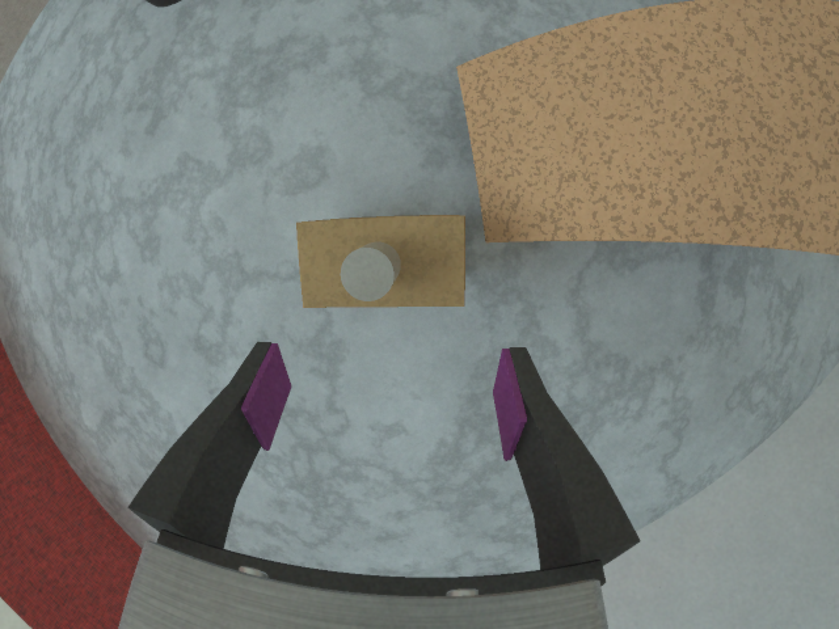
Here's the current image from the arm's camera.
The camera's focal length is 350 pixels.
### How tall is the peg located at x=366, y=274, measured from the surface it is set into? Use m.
0.024

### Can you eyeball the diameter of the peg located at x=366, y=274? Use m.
0.019

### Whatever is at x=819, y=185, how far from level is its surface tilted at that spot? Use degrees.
44

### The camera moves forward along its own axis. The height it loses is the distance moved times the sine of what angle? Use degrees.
73

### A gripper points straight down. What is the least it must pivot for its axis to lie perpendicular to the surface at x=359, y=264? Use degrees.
0

